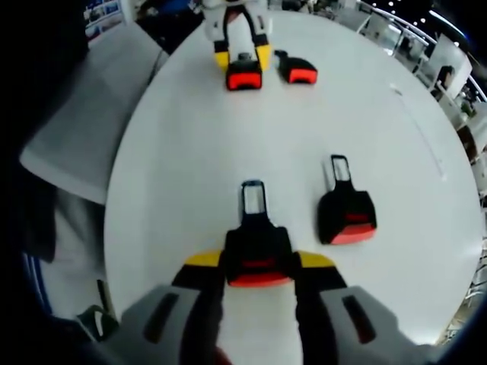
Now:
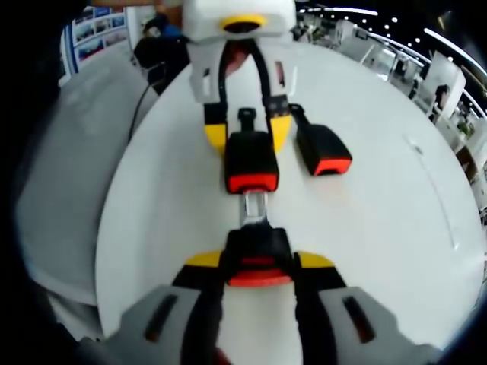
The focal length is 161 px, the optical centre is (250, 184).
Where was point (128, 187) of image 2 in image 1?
[154, 106]
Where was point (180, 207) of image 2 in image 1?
[196, 105]
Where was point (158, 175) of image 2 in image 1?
[179, 94]
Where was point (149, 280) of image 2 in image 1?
[168, 150]
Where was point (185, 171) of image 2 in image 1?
[199, 89]
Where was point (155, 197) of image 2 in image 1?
[177, 105]
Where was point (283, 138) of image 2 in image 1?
[267, 60]
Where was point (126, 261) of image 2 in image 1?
[150, 146]
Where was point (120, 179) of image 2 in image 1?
[146, 104]
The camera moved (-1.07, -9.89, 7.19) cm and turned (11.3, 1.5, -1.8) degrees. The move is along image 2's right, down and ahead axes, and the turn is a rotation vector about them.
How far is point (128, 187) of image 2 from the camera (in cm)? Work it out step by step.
In image 1: (154, 106)
Lens distortion: too large to triangulate
Estimated depth ≈ 16.5 cm
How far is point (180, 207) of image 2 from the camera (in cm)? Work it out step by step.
In image 1: (196, 105)
Lens distortion: too large to triangulate
Estimated depth ≈ 15.2 cm
